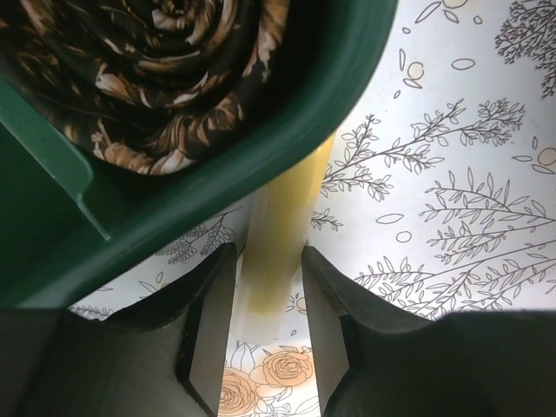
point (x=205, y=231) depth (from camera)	149 millimetres.
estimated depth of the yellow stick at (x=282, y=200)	128 millimetres.
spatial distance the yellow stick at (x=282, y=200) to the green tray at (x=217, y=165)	76 millimetres.
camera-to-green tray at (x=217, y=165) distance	54 millimetres.
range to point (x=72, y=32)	70 millimetres.
